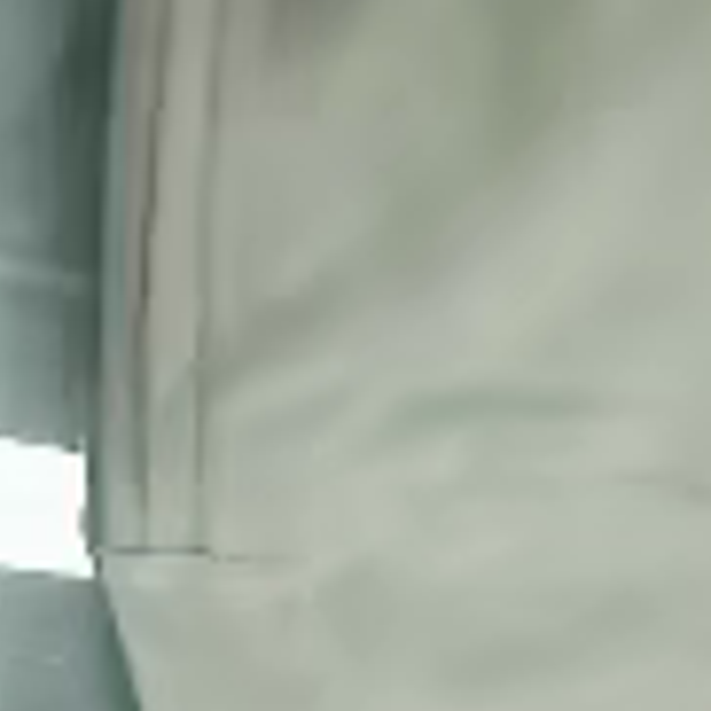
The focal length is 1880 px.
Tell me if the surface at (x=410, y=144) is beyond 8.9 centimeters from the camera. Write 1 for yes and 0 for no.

1

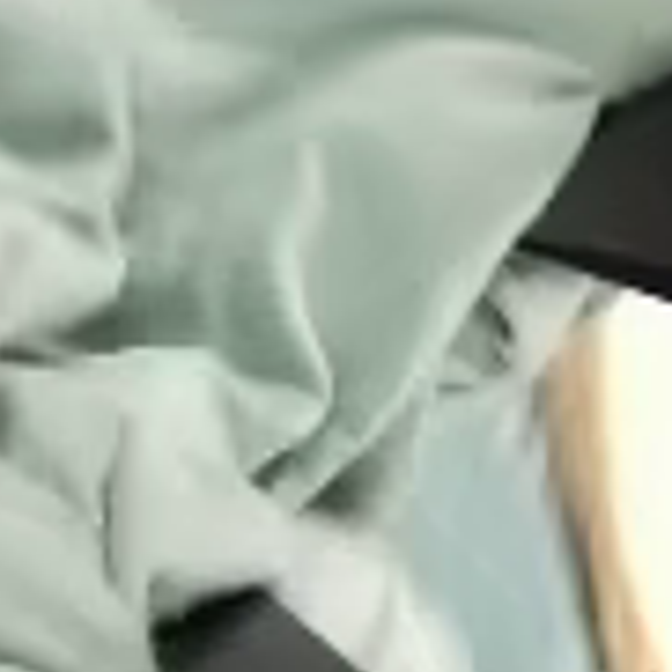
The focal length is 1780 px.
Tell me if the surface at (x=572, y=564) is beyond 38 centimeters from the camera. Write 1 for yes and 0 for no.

1

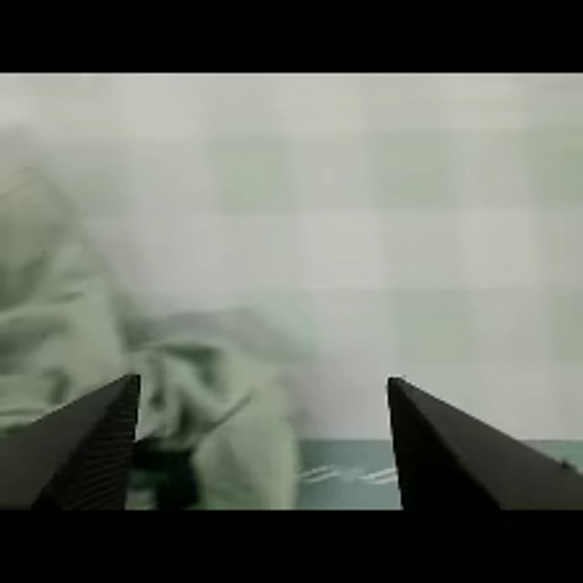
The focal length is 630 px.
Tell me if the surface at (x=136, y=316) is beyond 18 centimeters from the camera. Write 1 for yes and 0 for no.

1

